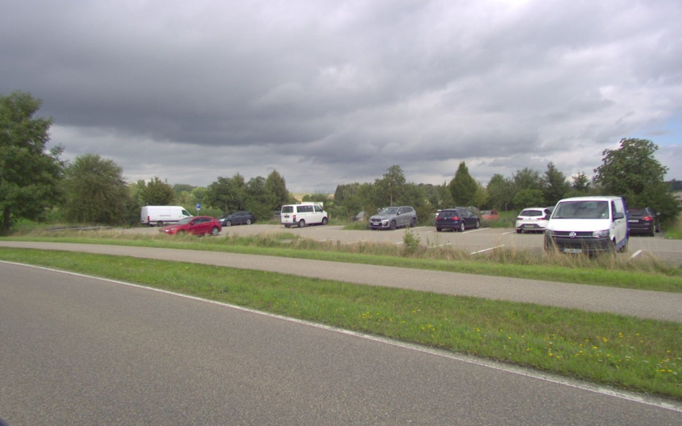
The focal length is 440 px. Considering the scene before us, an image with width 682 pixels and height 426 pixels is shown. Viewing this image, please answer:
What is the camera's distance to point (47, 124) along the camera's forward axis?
121 feet

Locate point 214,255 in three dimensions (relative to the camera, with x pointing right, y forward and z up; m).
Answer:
(-5.05, 17.59, -1.66)

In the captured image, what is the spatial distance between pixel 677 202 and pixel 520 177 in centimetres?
3208

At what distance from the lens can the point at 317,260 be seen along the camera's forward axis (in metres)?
14.8

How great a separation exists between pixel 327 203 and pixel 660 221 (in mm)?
48429

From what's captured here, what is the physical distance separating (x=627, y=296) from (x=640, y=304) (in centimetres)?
63

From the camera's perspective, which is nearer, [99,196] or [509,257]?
[509,257]

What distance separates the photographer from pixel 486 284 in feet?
32.0

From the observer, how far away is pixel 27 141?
34.6 metres

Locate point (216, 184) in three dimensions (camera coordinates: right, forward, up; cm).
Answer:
(-1393, 4907, 303)

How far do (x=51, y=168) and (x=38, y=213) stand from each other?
12.7 feet

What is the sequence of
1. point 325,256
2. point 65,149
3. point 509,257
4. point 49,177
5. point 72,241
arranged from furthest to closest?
point 65,149
point 49,177
point 72,241
point 325,256
point 509,257

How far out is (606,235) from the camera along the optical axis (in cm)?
1266

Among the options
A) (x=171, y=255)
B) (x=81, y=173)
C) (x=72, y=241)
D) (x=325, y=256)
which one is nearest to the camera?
(x=325, y=256)

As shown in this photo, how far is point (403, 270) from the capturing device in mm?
12265

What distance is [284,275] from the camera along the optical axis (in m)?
11.9

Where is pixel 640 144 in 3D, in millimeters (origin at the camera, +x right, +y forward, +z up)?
(17952, 25978, 4005)

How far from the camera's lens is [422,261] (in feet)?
46.2

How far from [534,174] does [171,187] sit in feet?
163

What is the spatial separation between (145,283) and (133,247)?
571 inches

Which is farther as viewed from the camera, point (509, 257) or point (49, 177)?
point (49, 177)

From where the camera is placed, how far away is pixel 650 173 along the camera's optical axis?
2649 centimetres

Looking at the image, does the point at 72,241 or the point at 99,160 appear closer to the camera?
the point at 72,241
